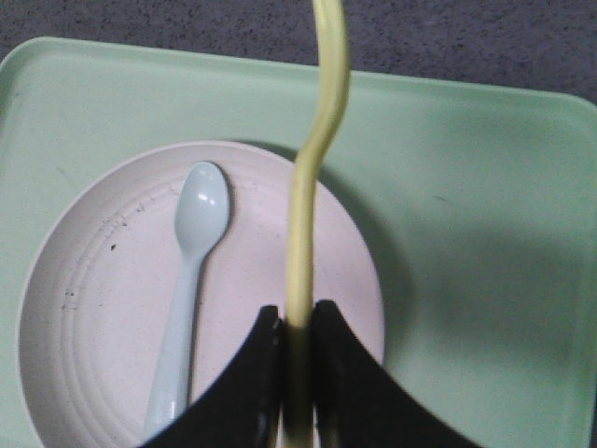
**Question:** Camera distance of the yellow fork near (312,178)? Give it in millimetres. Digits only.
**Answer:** 111

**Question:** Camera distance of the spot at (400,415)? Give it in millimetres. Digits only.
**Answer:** 68

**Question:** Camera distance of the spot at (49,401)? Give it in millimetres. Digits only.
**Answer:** 248

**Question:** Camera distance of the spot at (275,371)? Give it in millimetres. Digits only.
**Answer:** 84

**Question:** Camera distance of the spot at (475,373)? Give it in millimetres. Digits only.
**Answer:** 232

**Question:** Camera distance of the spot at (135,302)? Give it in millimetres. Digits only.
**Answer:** 265

